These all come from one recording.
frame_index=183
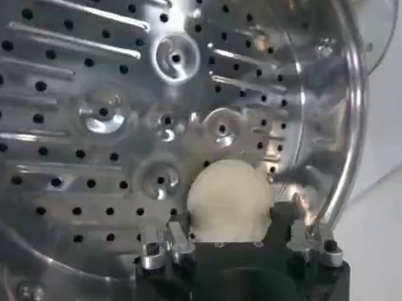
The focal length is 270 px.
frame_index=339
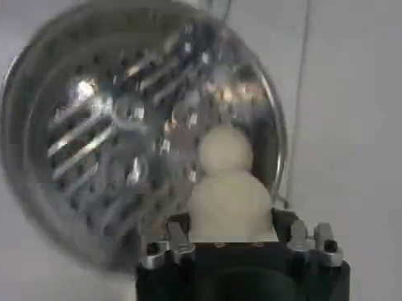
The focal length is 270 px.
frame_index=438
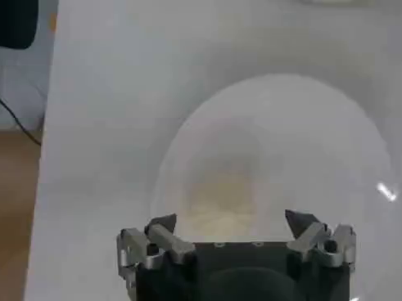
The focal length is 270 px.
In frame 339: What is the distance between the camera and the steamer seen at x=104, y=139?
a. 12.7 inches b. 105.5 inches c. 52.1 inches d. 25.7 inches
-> a
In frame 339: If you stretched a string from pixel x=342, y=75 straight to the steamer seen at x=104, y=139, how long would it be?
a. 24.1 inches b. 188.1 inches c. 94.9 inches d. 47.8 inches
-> a
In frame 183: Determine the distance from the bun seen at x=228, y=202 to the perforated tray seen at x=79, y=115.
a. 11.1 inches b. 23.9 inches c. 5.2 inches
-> c
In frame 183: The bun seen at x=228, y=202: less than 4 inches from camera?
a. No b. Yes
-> a
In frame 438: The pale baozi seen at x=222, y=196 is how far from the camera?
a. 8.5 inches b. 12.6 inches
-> b
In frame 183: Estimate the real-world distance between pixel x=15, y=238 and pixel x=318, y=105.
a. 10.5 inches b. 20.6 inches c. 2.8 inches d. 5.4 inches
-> a
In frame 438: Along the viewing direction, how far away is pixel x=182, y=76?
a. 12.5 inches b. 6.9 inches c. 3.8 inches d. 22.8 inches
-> a
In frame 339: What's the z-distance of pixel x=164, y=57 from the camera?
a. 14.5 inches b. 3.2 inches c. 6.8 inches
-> a
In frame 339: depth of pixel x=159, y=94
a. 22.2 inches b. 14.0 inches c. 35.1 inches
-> b
